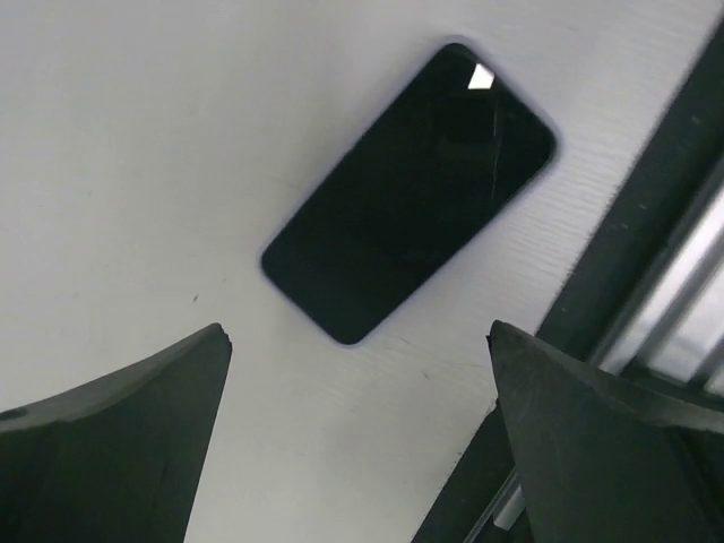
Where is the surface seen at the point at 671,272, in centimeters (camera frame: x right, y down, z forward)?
(14.0, -0.2, 19.8)

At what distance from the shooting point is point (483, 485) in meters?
0.265

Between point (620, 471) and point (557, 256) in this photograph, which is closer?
point (620, 471)

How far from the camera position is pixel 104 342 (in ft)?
0.928

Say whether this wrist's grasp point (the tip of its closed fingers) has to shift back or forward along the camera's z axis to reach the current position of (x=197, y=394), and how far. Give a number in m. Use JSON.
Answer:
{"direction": "back", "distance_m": 0.030}

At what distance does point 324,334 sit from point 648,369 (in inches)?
6.55

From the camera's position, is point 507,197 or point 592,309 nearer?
point 507,197

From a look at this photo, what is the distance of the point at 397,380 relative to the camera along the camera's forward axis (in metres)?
0.250

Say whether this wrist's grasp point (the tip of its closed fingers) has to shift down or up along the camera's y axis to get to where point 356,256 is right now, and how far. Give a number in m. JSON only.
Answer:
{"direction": "up", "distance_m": 0.028}

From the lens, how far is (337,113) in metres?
0.207

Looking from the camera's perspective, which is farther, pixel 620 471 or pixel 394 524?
pixel 394 524

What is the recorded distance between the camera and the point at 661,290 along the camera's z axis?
202mm

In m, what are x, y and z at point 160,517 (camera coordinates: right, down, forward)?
(-0.046, 0.054, 0.099)

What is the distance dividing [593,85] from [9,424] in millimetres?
215

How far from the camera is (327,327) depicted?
0.788 feet

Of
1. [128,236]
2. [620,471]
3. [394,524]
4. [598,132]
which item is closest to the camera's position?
[620,471]

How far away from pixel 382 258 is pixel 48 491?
16.4 cm

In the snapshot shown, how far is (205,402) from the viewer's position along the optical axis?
0.413 ft

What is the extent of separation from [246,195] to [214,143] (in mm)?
30

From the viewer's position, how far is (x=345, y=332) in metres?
0.238

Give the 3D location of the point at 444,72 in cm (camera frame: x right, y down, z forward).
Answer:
(3.4, -8.6, 18.4)

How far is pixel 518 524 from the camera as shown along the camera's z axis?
268 millimetres

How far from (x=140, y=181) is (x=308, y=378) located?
145mm

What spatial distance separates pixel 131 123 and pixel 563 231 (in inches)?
8.80

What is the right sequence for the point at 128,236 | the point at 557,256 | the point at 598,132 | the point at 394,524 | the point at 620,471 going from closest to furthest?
the point at 620,471
the point at 598,132
the point at 557,256
the point at 128,236
the point at 394,524

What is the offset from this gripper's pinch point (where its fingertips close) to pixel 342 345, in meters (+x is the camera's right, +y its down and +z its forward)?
(-0.011, 0.021, 0.099)

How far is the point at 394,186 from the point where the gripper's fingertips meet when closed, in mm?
79
